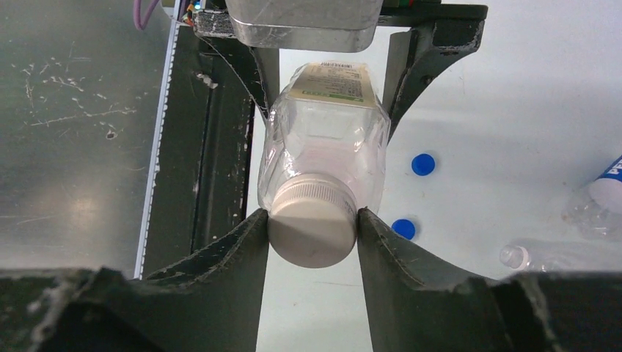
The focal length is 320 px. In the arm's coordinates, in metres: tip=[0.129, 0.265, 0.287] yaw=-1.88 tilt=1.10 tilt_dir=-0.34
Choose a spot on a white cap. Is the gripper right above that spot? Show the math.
White cap: pixel (312, 220)
Going straight down, the gripper lands at: (312, 214)
Gap right in the picture ≈ -0.001 m
Gap up in the picture ≈ -0.003 m
Picture right, in the arm's axes = (cos(yaw), sin(yaw)) = (cos(-1.88), sin(-1.88)) = (-0.304, -0.953)
Picture up, in the arm's axes = (-sin(yaw), cos(yaw)) = (0.953, -0.304)
Move = gap right × picture right + gap up × picture up = -0.001 × (-0.304, -0.953) + (-0.003) × (0.953, -0.304) = (-0.003, 0.002) m
New position = tip + move = (0.129, 0.265) + (-0.003, 0.002) = (0.126, 0.267) m
Length of the move = √((-0.003)² + 0.002²) = 0.004 m
Lined up (within 0.02 m)? 0.004 < 0.02, so yes
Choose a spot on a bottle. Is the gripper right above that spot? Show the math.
Bottle: pixel (327, 124)
Going straight down, the gripper lands at: (312, 214)
Gap right in the picture ≈ 0.009 m
Gap up in the picture ≈ 0.051 m
Picture right, in the arm's axes = (cos(yaw), sin(yaw)) = (cos(-1.88), sin(-1.88)) = (-0.304, -0.953)
Picture up, in the arm's axes = (-sin(yaw), cos(yaw)) = (0.953, -0.304)
Move = gap right × picture right + gap up × picture up = 0.009 × (-0.304, -0.953) + 0.051 × (0.953, -0.304) = (0.046, -0.024) m
New position = tip + move = (0.129, 0.265) + (0.046, -0.024) = (0.175, 0.241) m
Length of the move = √(0.046² + (-0.024)²) = 0.052 m
Lined up (within 0.02 m)? 0.052 ≥ 0.02, so no
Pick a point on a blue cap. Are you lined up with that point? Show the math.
Blue cap: pixel (424, 164)
Going straight down, the gripper lands at: (312, 214)
Gap right in the picture ≈ 0.168 m
Gap up in the picture ≈ 0.096 m
Picture right, in the arm's axes = (cos(yaw), sin(yaw)) = (cos(-1.88), sin(-1.88)) = (-0.304, -0.953)
Picture up, in the arm's axes = (-sin(yaw), cos(yaw)) = (0.953, -0.304)
Move = gap right × picture right + gap up × picture up = 0.168 × (-0.304, -0.953) + 0.096 × (0.953, -0.304) = (0.040, -0.189) m
New position = tip + move = (0.129, 0.265) + (0.040, -0.189) = (0.169, 0.076) m
Length of the move = √(0.040² + (-0.189)²) = 0.193 m
Lined up (within 0.02 m)? 0.193 ≥ 0.02, so no
